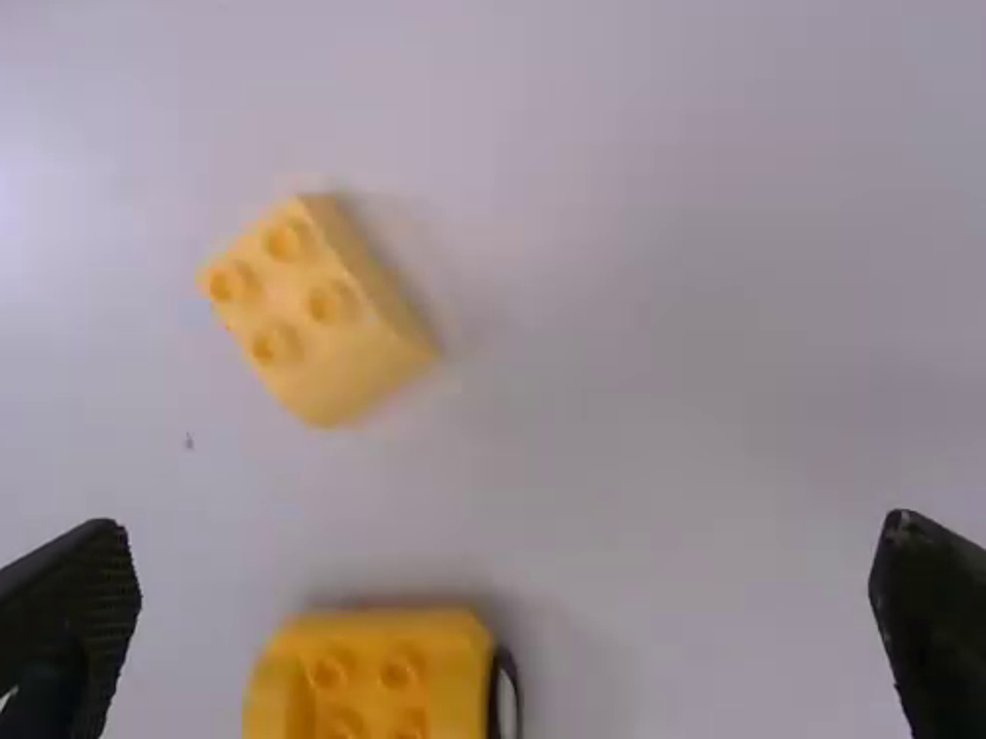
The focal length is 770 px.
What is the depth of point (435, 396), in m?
0.179
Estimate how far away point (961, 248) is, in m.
0.156
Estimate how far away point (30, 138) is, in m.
0.191
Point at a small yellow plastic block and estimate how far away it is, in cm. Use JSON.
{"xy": [317, 311], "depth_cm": 15.9}
